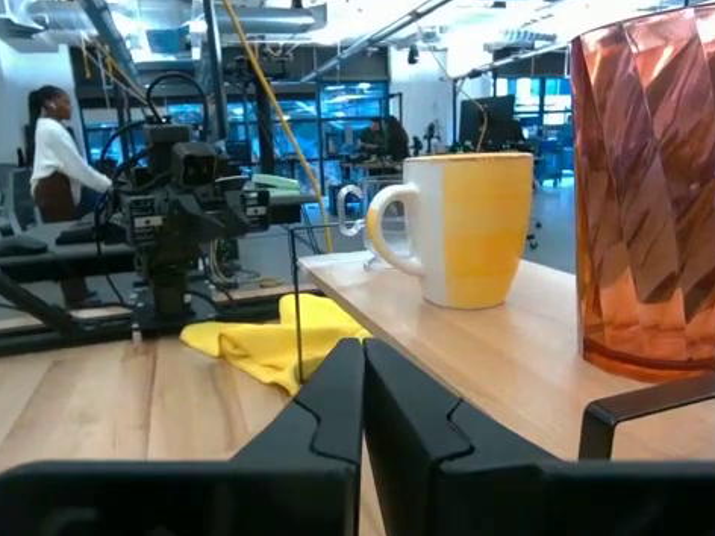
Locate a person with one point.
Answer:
[53,149]

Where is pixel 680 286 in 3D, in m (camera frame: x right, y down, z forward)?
(0.138, 0.008, 0.221)

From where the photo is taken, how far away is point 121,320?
27.98 inches

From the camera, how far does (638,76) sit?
0.693 ft

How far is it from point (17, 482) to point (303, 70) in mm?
5926

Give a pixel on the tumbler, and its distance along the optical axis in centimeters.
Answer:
[673,196], 21.2 centimeters

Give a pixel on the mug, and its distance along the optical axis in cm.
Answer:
[476, 224], 31.6 cm

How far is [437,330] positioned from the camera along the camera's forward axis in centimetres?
30.9

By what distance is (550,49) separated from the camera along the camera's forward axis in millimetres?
5275

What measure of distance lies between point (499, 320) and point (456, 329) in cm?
3.4

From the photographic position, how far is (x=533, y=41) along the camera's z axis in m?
5.323

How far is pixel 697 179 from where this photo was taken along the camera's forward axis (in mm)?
207

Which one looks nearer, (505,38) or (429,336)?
(429,336)

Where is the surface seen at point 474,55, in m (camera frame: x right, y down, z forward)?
(1.246, -2.281, 5.398)

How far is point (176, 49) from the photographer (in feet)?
16.248

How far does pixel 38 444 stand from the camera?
438 millimetres

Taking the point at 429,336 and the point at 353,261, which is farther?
the point at 353,261

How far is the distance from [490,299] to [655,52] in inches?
6.93

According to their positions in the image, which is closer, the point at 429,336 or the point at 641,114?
the point at 641,114

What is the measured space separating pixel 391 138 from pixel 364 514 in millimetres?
5391
